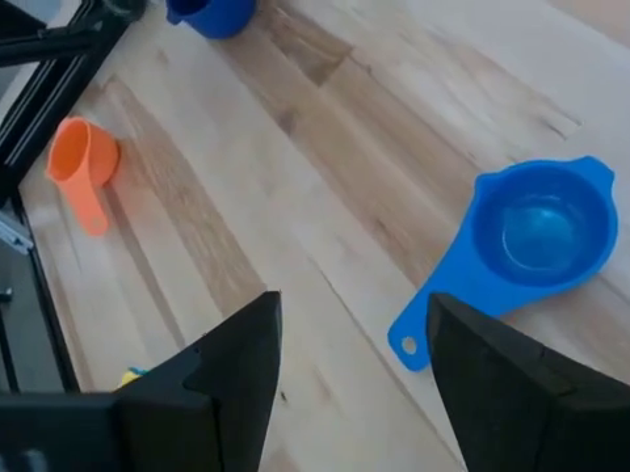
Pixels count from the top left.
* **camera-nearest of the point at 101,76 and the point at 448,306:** The point at 448,306
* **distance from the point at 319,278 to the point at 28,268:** 409 millimetres
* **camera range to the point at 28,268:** 511 millimetres
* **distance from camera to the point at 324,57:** 338 millimetres
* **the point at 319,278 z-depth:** 301 millimetres
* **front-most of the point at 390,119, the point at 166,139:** The point at 390,119
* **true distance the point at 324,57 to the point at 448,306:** 292 millimetres
